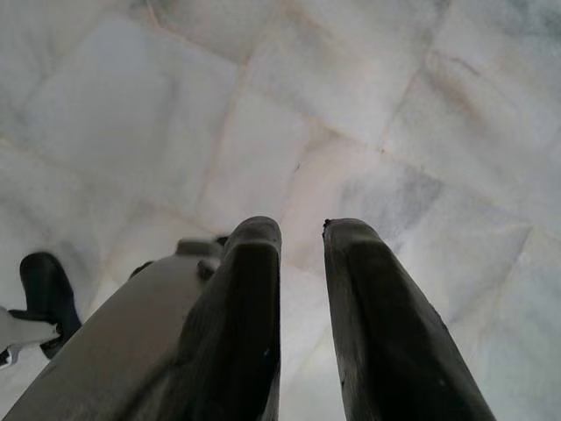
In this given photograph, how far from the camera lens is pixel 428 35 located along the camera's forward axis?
635 millimetres

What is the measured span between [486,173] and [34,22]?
2.782ft

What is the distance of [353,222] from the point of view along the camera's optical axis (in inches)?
3.50

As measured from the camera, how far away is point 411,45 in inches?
25.00

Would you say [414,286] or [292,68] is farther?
[292,68]

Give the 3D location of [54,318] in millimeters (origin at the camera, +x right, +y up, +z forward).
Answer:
(-381, -190, 594)

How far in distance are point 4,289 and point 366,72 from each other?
0.746 meters

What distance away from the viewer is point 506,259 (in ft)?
2.156

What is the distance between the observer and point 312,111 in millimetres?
632

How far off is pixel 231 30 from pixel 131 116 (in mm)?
234

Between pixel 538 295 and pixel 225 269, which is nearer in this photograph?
pixel 225 269

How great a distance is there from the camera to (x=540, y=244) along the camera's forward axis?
2.166 feet

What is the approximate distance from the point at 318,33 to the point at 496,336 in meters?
0.649

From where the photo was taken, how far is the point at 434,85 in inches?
25.11

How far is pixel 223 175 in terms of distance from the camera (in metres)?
0.629

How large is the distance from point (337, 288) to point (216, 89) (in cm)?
60.7

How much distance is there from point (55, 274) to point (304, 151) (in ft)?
1.582

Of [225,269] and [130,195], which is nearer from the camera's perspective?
[225,269]

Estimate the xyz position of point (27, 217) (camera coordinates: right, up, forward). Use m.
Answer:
(-0.444, -0.020, 0.619)

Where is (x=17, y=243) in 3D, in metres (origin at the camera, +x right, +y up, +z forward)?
(-0.461, -0.066, 0.619)

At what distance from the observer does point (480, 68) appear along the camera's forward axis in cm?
64.0
